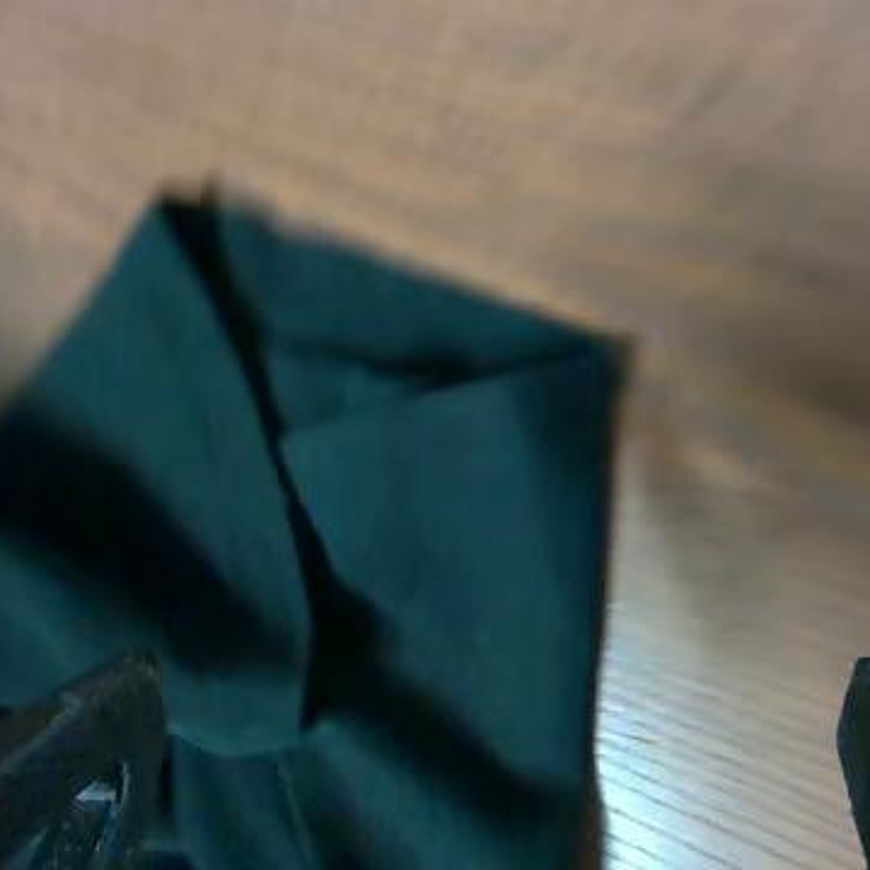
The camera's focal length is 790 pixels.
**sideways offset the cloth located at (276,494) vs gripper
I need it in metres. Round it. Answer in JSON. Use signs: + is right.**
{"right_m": -0.06}

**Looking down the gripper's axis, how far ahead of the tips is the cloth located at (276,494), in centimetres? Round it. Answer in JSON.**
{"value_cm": 12}

